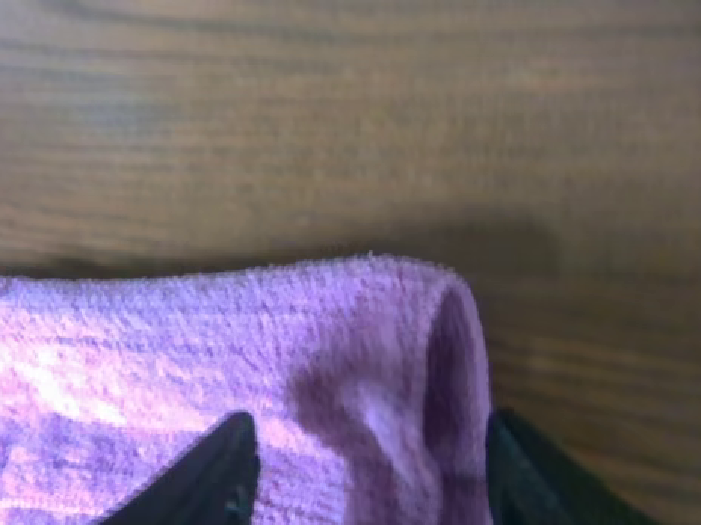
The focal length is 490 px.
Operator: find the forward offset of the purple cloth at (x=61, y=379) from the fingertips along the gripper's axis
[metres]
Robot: The purple cloth at (x=61, y=379): 0.040 m.
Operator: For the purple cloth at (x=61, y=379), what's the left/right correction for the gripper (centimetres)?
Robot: Close to 8.6 cm to the left.
